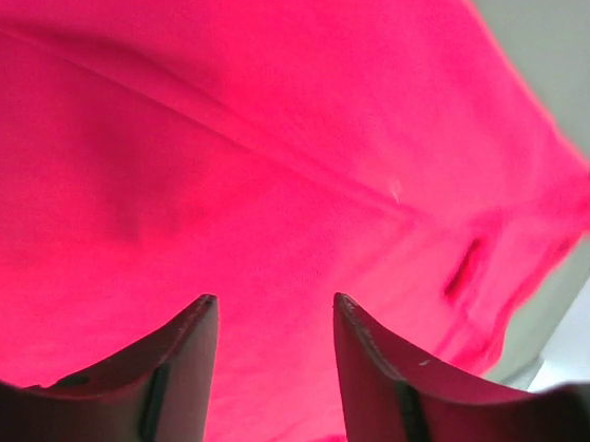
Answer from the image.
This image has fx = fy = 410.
Hey, is the hand aimed at the red cloth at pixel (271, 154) to within about 1 centimetre?
=> no
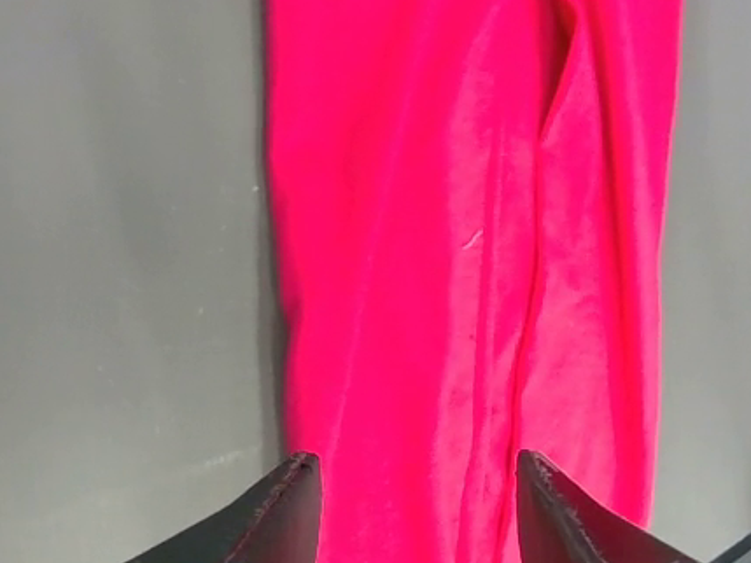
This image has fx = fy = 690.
Hey, is the hand aimed at the red cloth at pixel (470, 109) to within about 4 centimetres?
=> yes
